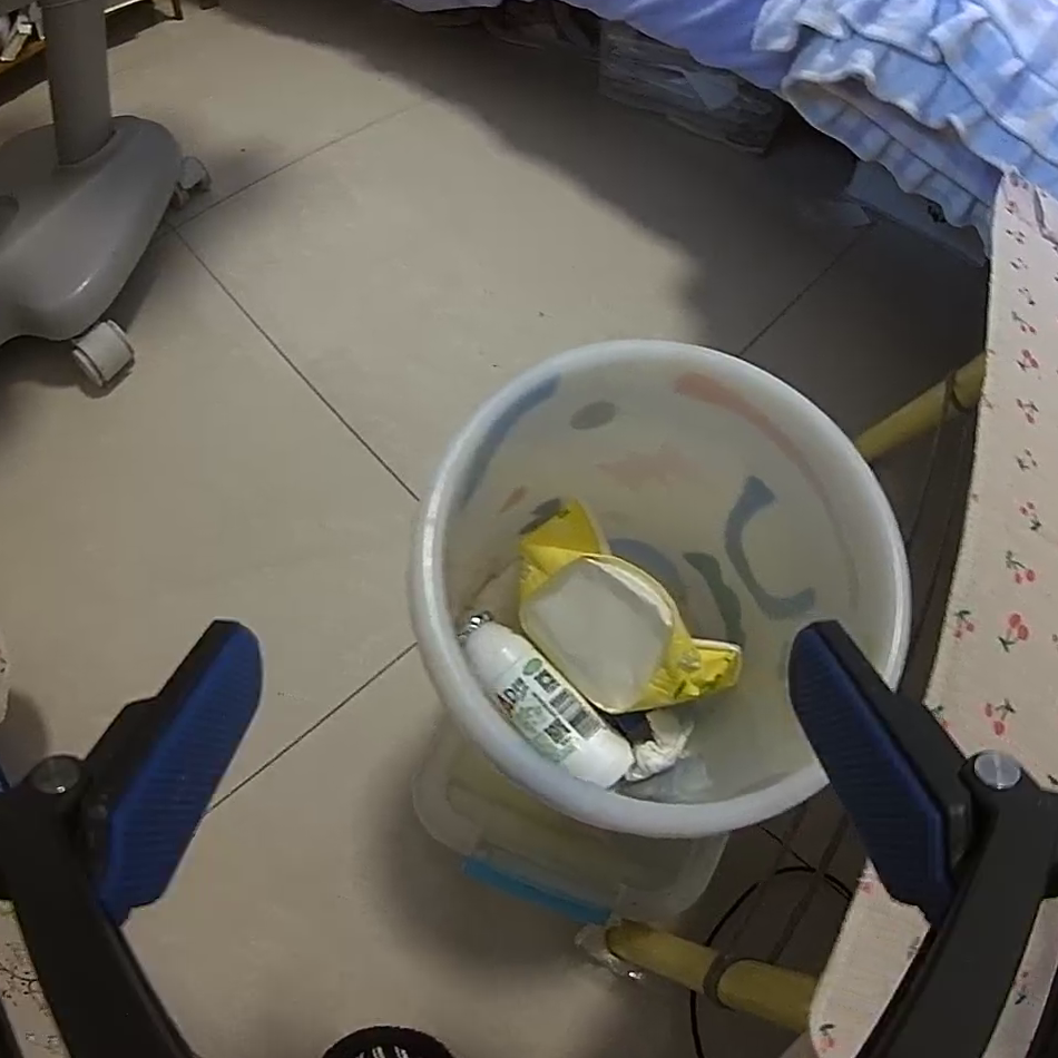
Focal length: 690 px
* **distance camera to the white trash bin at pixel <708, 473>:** 33 cm.
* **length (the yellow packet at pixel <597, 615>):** 11 cm.
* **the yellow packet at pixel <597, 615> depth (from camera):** 32 cm.
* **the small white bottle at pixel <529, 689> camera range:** 34 cm.
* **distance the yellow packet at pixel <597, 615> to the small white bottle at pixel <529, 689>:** 6 cm.
